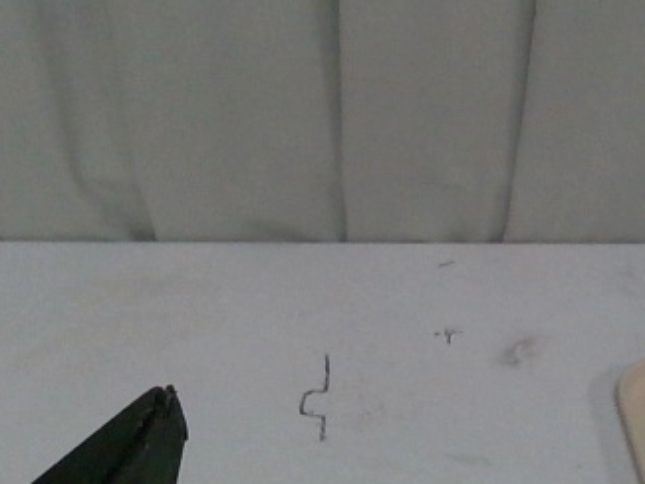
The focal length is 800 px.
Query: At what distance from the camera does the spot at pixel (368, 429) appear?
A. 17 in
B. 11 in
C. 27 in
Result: A. 17 in
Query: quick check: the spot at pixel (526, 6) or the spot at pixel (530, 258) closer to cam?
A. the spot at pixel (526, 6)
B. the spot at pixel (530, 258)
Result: A. the spot at pixel (526, 6)
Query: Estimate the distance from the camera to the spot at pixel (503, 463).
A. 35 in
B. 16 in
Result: B. 16 in
